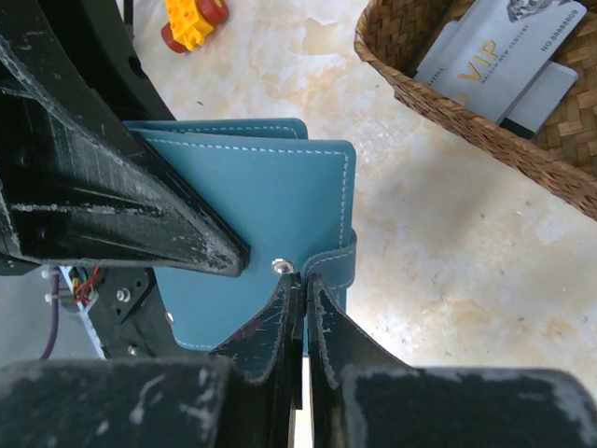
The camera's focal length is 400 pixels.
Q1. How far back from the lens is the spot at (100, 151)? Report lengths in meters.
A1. Around 0.136 m.

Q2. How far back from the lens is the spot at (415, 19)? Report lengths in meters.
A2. Around 0.244 m.

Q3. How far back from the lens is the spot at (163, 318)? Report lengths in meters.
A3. Around 0.381 m.

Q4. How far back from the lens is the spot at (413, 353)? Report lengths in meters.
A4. Around 0.261 m.

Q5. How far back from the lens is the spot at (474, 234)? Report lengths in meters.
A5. Around 0.246 m.

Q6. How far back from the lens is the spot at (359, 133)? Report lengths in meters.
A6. Around 0.292 m.

